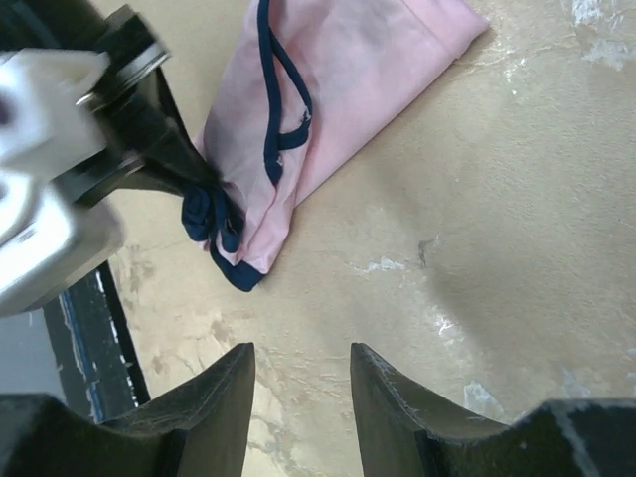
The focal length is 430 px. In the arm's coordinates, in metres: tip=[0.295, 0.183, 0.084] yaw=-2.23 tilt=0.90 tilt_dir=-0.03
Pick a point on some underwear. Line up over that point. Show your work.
Underwear: at (344, 89)
Where the gripper would land: (395, 310)
Offset right in the picture ≈ -0.029 m
Offset up in the picture ≈ 0.111 m
Picture right, in the arm's axes = (cos(yaw), sin(yaw)) = (cos(-2.23), sin(-2.23)) = (-0.612, -0.790)
Picture up, in the arm's axes = (-sin(yaw), cos(yaw)) = (0.790, -0.612)
Move = offset right × picture right + offset up × picture up = -0.029 × (-0.612, -0.790) + 0.111 × (0.790, -0.612) = (0.105, -0.045) m
Goal = tip + move = (0.295, 0.183) + (0.105, -0.045) = (0.400, 0.138) m
Length of the move = √(0.105² + (-0.045)²) = 0.114 m
Already lined up (within 0.02 m)? 0.114 ≥ 0.02, so no
